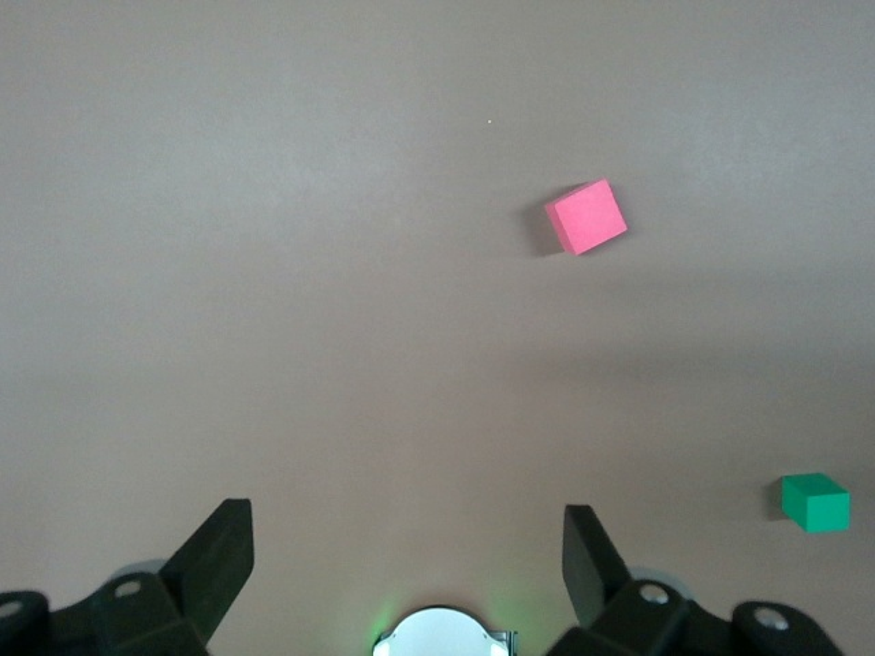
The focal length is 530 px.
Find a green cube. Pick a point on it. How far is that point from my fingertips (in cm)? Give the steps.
Where the fingertips would meet: pixel (408, 534), depth ~ 16.4 cm
Green cube: pixel (815, 502), depth ~ 62.9 cm
Ahead = object depth - fingertip depth = 62.9 - 16.4 = 46.5 cm
Right of the fingertips ~ 45.8 cm
Down from the fingertips ~ 14.0 cm
Distance = sqrt(ahead**2 + right**2 + down**2) = sqrt(46.5**2 + 45.8**2 + 14.0**2) = 66.8 cm
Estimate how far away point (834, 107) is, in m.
0.573
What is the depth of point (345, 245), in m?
0.626
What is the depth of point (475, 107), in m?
0.586
